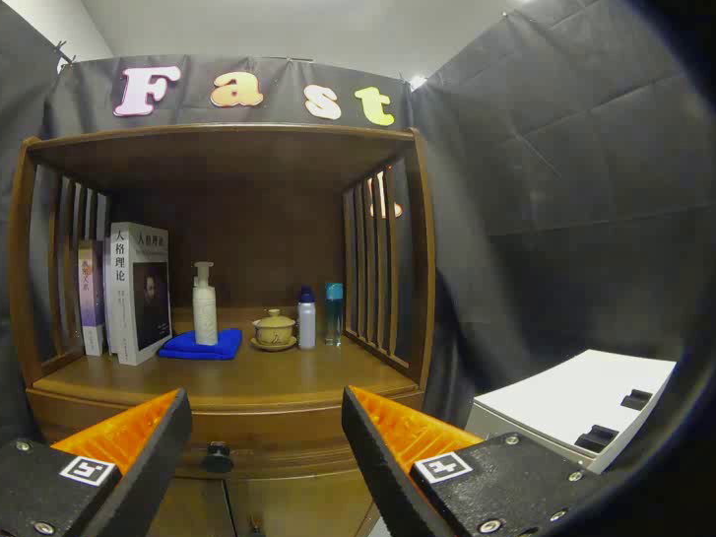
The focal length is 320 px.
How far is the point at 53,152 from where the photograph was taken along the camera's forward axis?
0.856 ft

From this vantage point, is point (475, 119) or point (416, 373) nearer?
point (416, 373)

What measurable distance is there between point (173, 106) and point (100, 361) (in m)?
1.293

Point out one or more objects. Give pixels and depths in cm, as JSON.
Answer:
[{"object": "desk", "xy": [254, 376], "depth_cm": 42.7}, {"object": "pump bottle", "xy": [205, 307], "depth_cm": 53.9}, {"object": "lidded cup", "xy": [274, 329], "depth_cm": 56.1}, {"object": "dark drawer knob", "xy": [217, 457], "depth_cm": 25.7}, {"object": "closed drawer", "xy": [264, 441], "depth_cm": 31.7}]

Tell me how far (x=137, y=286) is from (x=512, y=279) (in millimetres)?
1109

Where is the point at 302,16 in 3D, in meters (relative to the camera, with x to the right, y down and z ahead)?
(-0.203, -2.099, 1.638)

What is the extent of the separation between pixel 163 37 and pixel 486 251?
8.005 feet

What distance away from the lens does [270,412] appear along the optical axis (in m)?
0.323

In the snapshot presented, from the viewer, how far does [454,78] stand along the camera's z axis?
1229 mm

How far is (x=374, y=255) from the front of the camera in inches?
22.20

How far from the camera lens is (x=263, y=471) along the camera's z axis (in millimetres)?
323

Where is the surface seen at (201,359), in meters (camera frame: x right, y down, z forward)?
(-0.253, 0.181, 0.478)

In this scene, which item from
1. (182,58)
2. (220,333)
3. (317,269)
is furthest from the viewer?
(182,58)

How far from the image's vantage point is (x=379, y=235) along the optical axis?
539 millimetres

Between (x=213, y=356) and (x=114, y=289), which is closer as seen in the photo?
(x=114, y=289)

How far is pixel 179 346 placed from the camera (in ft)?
1.582

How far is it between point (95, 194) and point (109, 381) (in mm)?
427

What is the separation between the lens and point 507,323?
1.063 metres
